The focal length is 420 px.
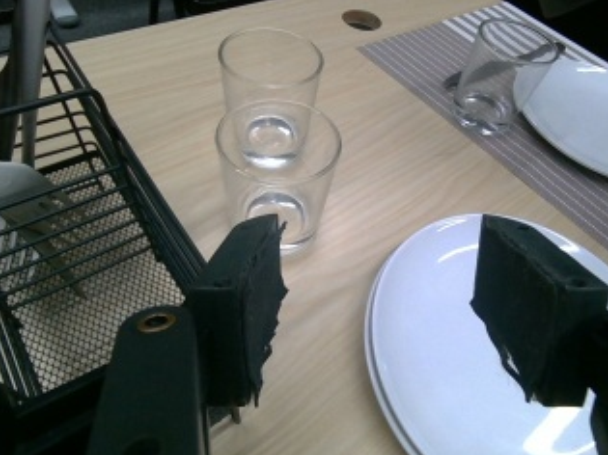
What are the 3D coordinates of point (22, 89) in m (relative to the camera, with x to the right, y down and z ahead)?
(-0.139, -0.069, 0.220)

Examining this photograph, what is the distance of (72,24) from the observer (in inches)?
59.12

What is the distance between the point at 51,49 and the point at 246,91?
0.835 feet

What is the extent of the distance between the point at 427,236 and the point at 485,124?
0.578ft

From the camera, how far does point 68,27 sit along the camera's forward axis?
150.2 centimetres

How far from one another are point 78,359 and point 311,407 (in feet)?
0.441

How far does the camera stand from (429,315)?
0.273 m

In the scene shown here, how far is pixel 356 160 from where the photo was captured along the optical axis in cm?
36.4

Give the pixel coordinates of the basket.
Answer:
(58,245)

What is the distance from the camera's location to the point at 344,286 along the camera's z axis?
29.1cm

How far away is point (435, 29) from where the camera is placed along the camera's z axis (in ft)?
1.696

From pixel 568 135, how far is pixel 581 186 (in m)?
0.064

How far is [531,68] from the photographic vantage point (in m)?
0.341

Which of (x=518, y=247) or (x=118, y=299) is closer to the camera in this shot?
(x=518, y=247)

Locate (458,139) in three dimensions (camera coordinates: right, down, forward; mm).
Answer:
(150, -85, 394)

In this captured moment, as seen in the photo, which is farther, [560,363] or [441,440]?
[441,440]

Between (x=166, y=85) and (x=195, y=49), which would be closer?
(x=166, y=85)

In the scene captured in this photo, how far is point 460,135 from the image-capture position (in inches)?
15.68
